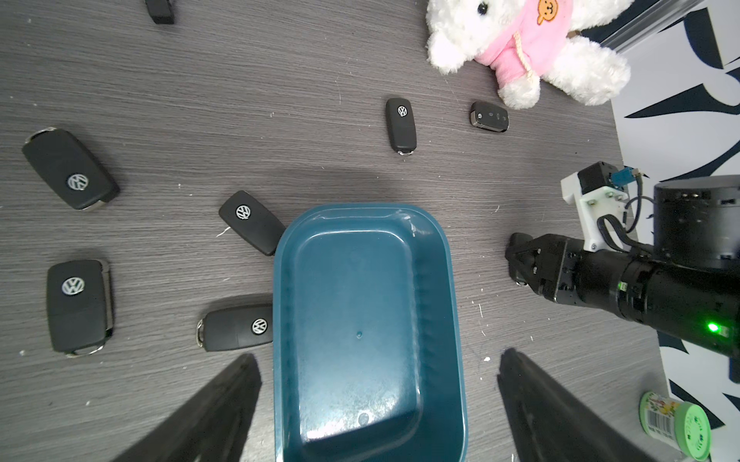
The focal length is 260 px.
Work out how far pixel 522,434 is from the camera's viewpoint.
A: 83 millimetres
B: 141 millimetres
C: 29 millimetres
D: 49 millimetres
A: 83 millimetres
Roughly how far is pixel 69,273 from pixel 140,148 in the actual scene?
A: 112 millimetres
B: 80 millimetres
A: 112 millimetres
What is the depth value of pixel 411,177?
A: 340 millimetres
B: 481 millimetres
A: 340 millimetres
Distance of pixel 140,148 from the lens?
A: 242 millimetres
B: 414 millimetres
A: 242 millimetres
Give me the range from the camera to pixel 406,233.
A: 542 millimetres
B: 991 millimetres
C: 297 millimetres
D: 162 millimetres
C: 297 millimetres
